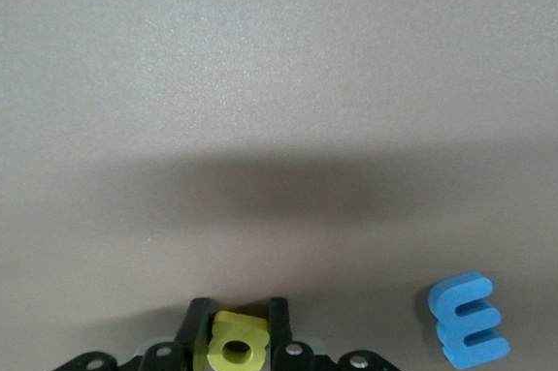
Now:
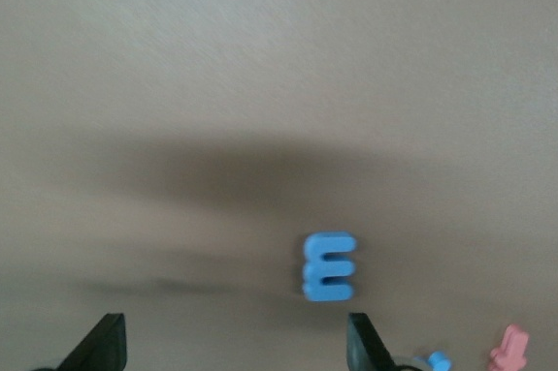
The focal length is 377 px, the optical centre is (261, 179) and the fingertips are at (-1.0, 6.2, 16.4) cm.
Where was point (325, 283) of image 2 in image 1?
[471, 342]
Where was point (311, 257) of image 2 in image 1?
[442, 314]
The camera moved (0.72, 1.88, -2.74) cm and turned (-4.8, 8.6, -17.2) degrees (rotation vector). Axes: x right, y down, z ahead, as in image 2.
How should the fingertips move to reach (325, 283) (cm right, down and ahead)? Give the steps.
Same point in image 1: (471, 342)
Lens distortion: small
With the camera's turn undone = (471, 342) rotated by (4.8, -8.6, 17.2) degrees = (351, 339)
Shift in y = 339 − 283 = 56 px
Pixels from centre = 339 − 179 = 160 px
Depth = (focal length × move down − pixels from centre × move ahead) / shift = (377 × 1.88 − 160 × (-2.74)) / 56 = (708.76 − (-438.4)) / 56 = 1147.16 / 56 = 20.5 cm
Right of the camera = (x − centre x) × depth / focal length = (325 − 261) × 20.5 / 377 = 3.5 cm
Down from the camera = (y − centre y) × depth / focal length = (283 − 179) × 20.5 / 377 = 5.7 cm
Offset = (right, down, depth) − fingertips = (3.5, 5.7, 20.5) − (-1.0, 6.2, 16.4) = (4.5, -0.5, 4.1) cm
If I closed now, would that point be between the fingertips? no
